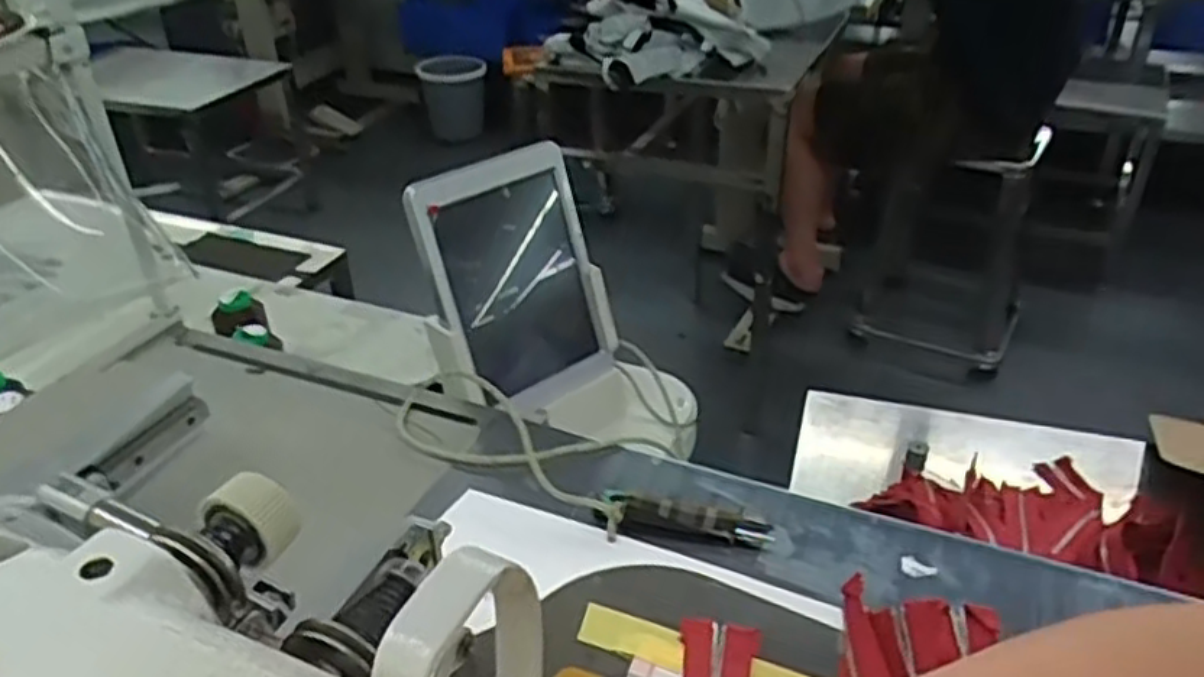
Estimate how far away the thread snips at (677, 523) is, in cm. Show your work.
Edge pixels: (605, 498), (773, 530)
Real size ≈ 10.1 cm
Size in the image = √((773 - 605)² + (530 - 498)²) = 171 px
Focal length ≈ 900 px
Depth = focal length · real size / size in the image = 900 · 10.1 / 171 = 53.2 cm
